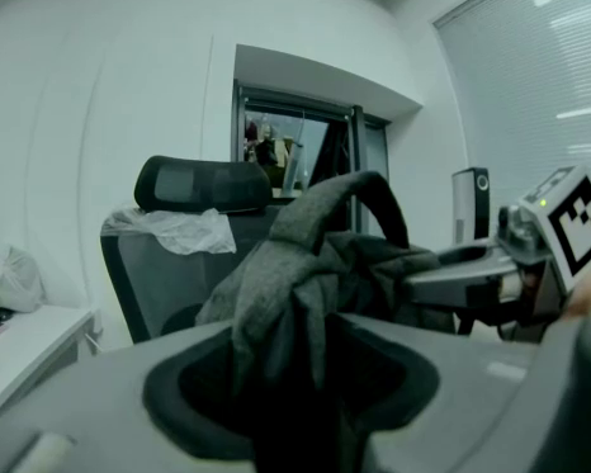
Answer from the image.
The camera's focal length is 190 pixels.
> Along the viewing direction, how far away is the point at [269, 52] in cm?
58.9
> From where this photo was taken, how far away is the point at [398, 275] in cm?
15.8
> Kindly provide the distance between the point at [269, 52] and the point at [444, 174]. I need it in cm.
110.8
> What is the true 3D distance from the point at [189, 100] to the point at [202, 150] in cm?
19.6
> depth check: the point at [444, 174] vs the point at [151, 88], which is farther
point at [444, 174]
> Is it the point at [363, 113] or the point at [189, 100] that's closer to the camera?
point at [189, 100]
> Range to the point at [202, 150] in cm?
54.9
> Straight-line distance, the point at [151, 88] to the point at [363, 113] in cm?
113.9
